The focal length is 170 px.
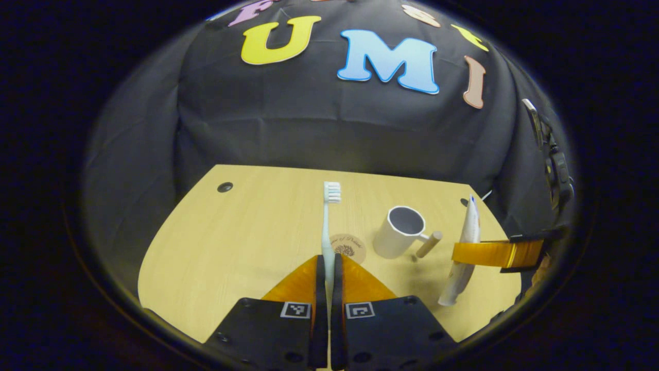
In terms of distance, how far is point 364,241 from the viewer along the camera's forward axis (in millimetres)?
377

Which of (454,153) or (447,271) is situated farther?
(454,153)

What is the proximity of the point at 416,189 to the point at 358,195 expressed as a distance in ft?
0.835

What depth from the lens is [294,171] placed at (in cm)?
62.7

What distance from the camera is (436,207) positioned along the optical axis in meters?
0.500

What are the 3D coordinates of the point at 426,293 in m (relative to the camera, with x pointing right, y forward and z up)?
(0.214, 0.250, -0.258)

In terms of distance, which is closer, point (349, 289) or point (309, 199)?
point (349, 289)

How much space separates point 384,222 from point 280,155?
517 millimetres

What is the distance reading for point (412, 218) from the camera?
0.329 m

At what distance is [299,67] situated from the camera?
1.372ft

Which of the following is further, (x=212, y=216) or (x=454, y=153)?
(x=454, y=153)

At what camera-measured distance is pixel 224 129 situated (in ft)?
1.874

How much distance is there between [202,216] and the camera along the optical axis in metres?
0.388

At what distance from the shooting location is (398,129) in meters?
0.541

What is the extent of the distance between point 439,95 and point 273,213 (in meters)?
0.747

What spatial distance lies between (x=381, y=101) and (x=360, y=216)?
448 mm

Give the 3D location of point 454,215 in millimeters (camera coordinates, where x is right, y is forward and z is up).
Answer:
(451, 467, -97)

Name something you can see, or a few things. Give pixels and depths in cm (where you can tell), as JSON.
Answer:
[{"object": "toothbrush", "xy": [327, 226]}, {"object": "cup", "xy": [399, 238], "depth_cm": 28.9}, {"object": "desktop", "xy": [231, 242], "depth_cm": 33.0}, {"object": "toothpaste", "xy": [471, 226]}, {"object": "coaster", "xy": [350, 246], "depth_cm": 36.2}]
